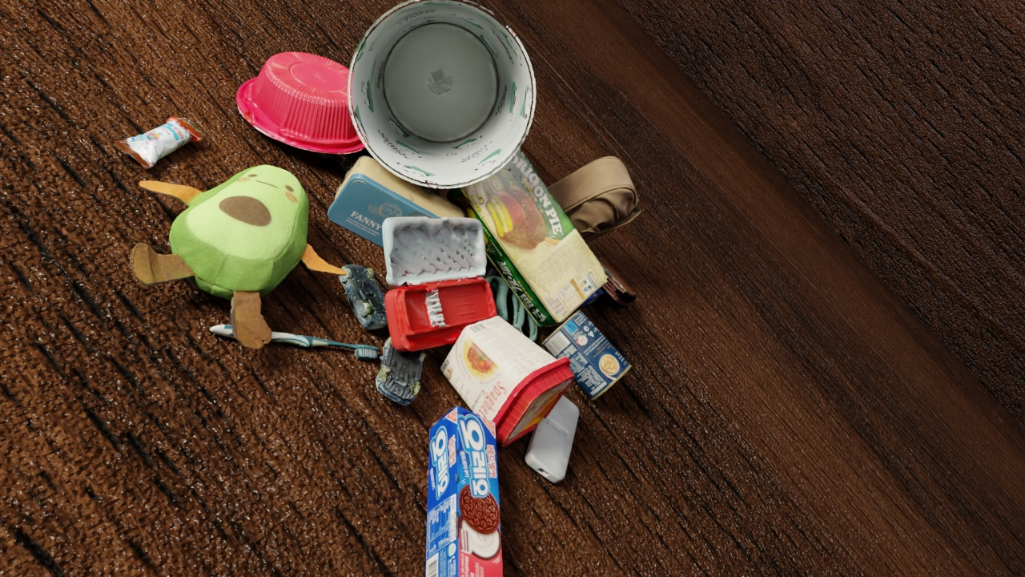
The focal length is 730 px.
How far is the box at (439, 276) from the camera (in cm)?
89.9
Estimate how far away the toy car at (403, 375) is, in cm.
83.4
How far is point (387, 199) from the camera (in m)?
0.943
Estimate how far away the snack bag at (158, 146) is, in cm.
83.6
